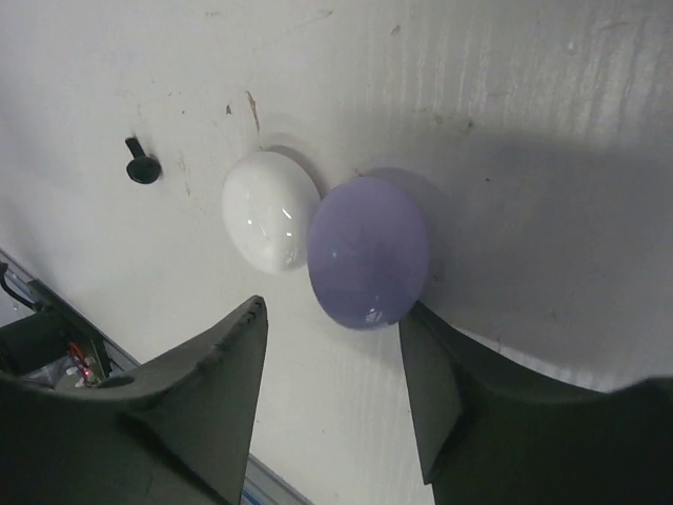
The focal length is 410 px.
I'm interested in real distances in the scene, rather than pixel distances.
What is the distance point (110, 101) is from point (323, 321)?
18.2 cm

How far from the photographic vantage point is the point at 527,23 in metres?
0.098

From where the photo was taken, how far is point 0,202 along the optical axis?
0.492 m

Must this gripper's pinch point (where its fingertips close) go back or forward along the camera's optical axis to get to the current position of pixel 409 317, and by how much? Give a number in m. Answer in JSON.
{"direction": "back", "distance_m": 0.018}

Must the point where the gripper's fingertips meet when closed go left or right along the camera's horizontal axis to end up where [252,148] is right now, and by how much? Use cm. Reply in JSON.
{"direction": "left", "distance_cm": 3.5}

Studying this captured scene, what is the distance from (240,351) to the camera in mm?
107

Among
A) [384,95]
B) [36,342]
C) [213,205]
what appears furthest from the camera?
[36,342]

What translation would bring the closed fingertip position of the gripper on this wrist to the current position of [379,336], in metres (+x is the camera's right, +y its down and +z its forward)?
(0.018, 0.015, 0.019)

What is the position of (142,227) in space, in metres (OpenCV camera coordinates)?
(-0.130, -0.018, 0.270)

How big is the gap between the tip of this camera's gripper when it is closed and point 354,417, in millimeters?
78

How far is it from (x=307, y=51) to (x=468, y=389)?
12.1 centimetres

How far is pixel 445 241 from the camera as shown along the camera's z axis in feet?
0.439

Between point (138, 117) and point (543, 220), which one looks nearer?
point (543, 220)

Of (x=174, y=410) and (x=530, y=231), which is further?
(x=530, y=231)

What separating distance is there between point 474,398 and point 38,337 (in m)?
0.539

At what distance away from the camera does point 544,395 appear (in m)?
0.062

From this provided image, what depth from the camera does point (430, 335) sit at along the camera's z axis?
10.5 cm

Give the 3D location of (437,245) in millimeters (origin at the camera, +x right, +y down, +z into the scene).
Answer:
(33, -3, 136)

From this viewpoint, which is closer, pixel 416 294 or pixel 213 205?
pixel 416 294

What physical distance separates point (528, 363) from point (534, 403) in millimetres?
89

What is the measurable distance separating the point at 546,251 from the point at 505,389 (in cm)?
6.1

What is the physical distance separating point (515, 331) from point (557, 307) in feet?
0.053

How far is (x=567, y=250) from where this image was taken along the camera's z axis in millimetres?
111

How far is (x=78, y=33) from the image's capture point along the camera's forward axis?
0.234 m

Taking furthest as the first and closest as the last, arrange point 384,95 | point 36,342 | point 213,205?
1. point 36,342
2. point 213,205
3. point 384,95

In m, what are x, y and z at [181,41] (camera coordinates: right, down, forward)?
(-0.070, -0.095, 0.180)

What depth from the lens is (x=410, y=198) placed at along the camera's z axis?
0.136 meters
